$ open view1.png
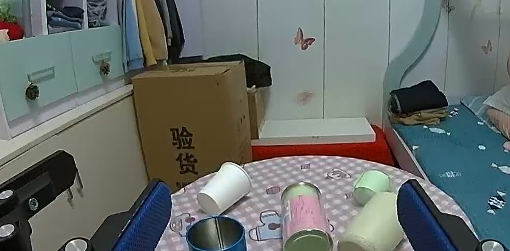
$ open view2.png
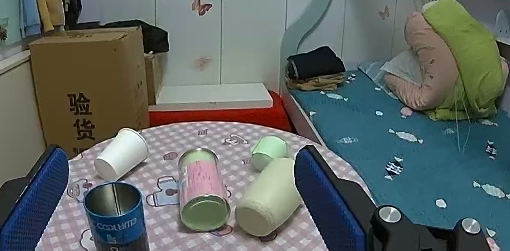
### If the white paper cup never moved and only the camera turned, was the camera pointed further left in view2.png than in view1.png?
No.

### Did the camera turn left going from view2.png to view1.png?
Yes.

